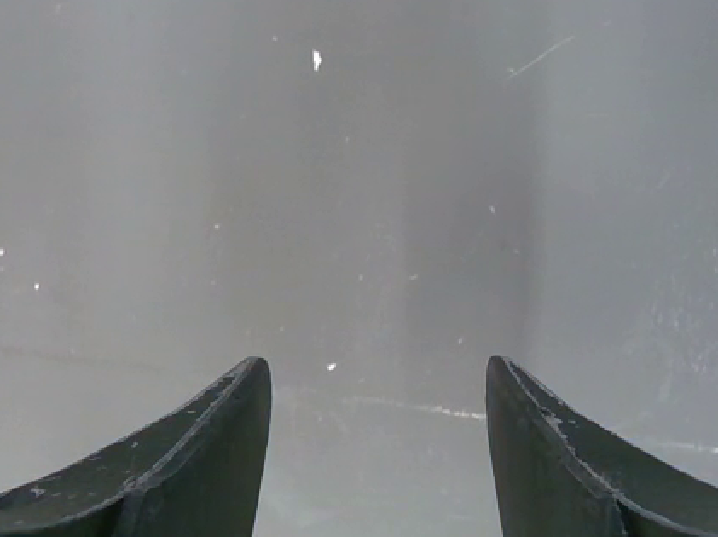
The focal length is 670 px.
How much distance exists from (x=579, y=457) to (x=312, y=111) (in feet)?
0.560

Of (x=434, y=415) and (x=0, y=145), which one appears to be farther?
(x=0, y=145)

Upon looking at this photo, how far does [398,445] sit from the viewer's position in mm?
237

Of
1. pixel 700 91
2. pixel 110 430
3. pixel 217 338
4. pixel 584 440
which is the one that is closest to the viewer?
pixel 584 440

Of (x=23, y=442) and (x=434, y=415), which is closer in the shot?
(x=434, y=415)

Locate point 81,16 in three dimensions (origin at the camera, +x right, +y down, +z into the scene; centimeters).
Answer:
(-10.4, -9.4, 25.5)

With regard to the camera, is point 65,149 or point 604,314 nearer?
point 604,314

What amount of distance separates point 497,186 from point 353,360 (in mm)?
79

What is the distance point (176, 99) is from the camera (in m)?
0.247

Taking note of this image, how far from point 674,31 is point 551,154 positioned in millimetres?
50

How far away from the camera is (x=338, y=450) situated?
0.804 feet

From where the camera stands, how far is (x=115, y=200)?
26.1 centimetres

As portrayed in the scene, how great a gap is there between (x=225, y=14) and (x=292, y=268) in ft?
0.301

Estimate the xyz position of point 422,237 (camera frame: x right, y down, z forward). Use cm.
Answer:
(2.1, -1.0, 22.5)

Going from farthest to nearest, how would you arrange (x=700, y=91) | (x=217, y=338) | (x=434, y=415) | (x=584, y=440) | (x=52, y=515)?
1. (x=217, y=338)
2. (x=434, y=415)
3. (x=700, y=91)
4. (x=584, y=440)
5. (x=52, y=515)

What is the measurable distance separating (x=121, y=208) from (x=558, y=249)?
163mm

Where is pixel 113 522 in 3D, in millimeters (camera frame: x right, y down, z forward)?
(-24, 25, 66)

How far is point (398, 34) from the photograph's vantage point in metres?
0.219

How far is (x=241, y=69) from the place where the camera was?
238 millimetres

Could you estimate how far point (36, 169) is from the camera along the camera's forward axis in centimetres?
27.0

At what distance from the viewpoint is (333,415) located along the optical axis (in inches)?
9.60

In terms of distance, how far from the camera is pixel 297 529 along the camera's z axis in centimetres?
25.4

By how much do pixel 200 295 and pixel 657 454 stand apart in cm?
17.0
